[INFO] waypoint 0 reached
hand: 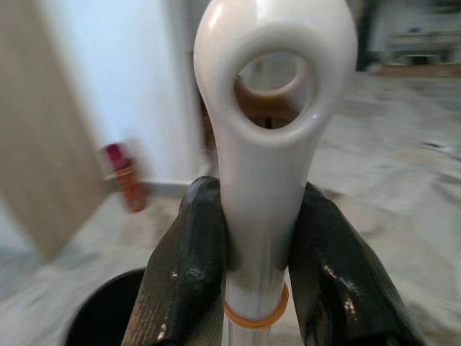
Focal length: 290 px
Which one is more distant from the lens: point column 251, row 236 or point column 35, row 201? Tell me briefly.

Point column 35, row 201 sits farther back.

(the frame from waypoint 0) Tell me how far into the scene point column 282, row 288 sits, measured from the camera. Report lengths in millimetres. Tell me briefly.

I'd say 94 millimetres.

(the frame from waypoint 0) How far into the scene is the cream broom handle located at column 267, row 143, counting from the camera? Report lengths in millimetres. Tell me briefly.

About 59 millimetres from the camera.

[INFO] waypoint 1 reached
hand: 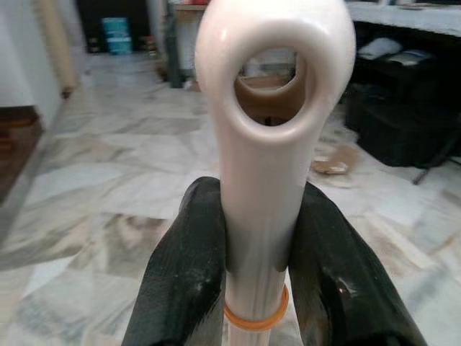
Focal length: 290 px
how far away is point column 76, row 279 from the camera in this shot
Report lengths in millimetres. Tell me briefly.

944 millimetres from the camera.

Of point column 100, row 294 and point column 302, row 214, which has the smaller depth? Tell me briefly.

Pretty sure it's point column 302, row 214.

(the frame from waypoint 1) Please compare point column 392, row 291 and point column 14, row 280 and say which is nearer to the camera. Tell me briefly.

Should be point column 392, row 291.

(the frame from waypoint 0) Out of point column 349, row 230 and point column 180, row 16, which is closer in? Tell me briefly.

Closer: point column 349, row 230

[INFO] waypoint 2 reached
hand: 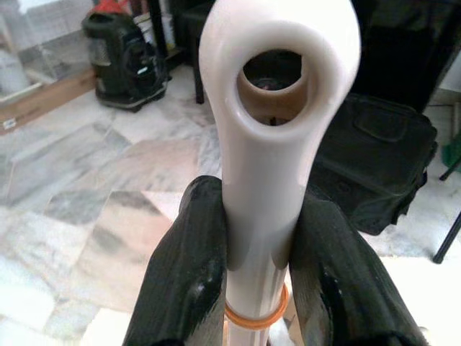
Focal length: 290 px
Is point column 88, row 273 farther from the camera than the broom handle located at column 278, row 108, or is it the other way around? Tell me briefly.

Point column 88, row 273 is the farther one.

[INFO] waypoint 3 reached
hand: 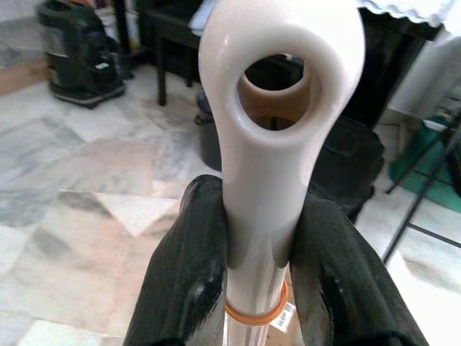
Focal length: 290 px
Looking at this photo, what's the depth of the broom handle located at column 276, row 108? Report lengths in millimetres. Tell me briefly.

The depth is 66 millimetres.

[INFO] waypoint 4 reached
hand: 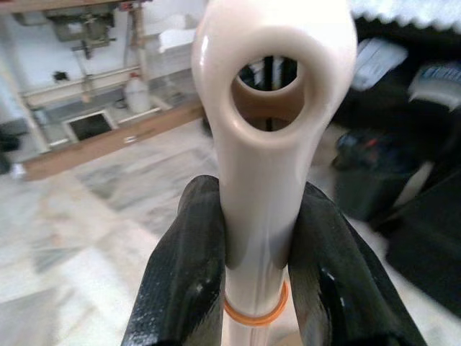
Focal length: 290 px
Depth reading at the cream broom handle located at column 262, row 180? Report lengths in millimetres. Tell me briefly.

It's 63 millimetres away.

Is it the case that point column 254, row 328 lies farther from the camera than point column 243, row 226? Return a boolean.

true

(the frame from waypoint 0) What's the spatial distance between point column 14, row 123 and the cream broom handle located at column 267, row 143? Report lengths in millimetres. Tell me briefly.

Estimated: 1054 millimetres.

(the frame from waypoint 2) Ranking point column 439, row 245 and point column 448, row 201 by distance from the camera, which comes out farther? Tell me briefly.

Looks like point column 448, row 201.

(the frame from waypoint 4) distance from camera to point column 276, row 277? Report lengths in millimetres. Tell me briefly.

Estimated at 86 millimetres.

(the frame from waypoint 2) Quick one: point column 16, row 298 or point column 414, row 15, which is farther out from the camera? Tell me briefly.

point column 414, row 15

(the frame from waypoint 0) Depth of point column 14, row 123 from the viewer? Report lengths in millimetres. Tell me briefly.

Looks like 866 millimetres.

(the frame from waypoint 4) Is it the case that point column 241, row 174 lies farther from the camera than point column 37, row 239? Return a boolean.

false

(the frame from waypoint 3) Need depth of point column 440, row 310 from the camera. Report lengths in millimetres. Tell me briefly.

I'd estimate 893 millimetres.

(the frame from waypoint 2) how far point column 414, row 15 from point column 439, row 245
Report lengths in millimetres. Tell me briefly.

I get 789 millimetres.

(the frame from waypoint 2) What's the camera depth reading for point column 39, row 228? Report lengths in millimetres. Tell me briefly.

Maybe 954 millimetres.

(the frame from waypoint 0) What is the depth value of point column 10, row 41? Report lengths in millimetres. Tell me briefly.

837 millimetres.

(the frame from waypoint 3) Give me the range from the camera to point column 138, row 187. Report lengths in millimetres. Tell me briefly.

Around 1056 millimetres.

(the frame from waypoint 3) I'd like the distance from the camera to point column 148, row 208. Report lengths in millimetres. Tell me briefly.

The depth is 1002 millimetres.

